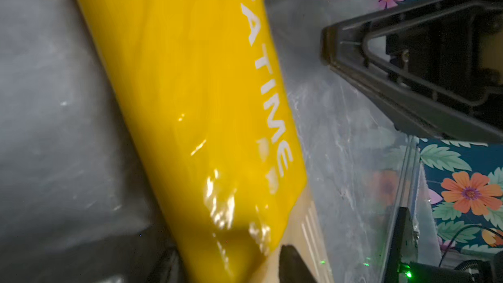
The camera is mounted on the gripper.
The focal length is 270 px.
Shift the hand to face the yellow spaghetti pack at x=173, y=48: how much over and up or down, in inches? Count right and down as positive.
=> [-0.7, -2.5]
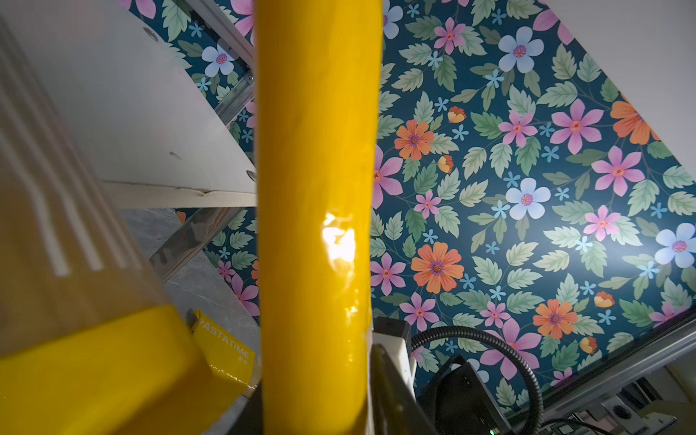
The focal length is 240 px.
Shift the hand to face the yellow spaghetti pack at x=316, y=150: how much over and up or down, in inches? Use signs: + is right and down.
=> [-0.1, -3.1]
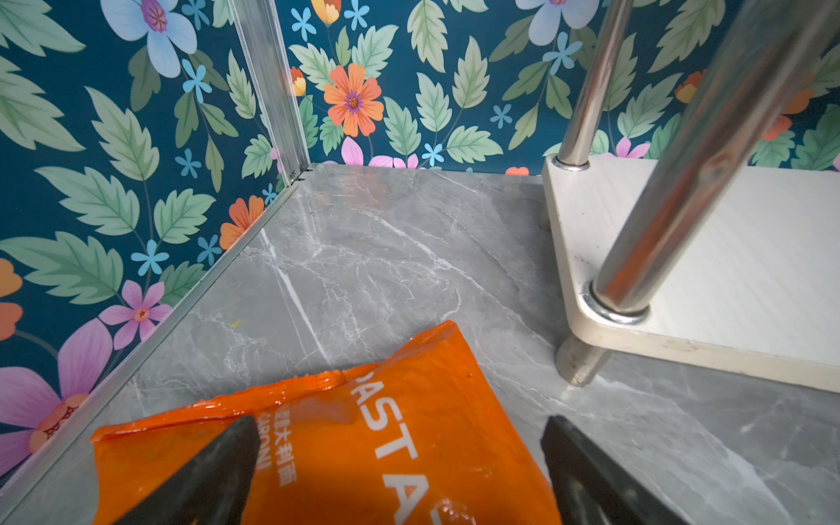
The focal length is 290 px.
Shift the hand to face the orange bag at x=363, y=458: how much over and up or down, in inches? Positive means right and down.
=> [-0.6, +1.0]
